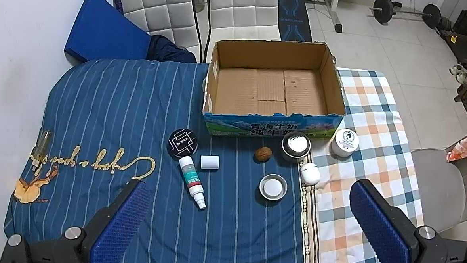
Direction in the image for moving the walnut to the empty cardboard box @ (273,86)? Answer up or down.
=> Up
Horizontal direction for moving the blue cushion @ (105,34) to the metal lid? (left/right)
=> Right
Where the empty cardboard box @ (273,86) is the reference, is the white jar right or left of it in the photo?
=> Right
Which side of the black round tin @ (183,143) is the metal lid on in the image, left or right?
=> Right
